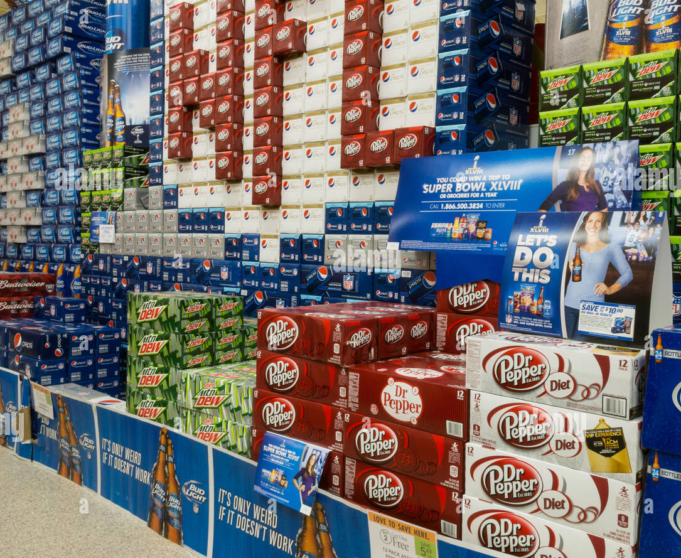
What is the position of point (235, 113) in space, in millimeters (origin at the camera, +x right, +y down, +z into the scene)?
(-773, -1226, 4673)

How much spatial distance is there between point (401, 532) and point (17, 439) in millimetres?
3423

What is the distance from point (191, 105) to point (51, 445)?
276cm

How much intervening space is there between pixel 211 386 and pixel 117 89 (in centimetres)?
407

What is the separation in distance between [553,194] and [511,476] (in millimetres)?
1195

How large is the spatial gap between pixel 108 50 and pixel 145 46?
345mm

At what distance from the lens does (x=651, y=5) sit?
275 centimetres

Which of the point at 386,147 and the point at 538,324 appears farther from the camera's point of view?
the point at 386,147

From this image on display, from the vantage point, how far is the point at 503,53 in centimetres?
343

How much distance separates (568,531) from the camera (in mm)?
1724

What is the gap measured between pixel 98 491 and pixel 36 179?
4802 millimetres

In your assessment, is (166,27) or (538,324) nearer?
(538,324)

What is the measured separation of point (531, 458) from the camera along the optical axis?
1809 mm

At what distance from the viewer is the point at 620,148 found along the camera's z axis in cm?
232

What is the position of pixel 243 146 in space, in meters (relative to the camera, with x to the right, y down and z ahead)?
(-0.72, -0.99, 4.70)

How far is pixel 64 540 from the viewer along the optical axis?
3099 mm

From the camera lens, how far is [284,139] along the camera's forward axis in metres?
4.38

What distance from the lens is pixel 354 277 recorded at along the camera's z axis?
3.79 metres

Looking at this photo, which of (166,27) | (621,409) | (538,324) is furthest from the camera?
(166,27)

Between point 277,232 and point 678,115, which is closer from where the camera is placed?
point 678,115

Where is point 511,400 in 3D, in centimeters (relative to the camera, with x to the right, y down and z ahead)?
(52, 37, 186)

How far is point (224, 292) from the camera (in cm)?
475

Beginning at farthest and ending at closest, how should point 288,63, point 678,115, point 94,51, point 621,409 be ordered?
1. point 94,51
2. point 288,63
3. point 678,115
4. point 621,409
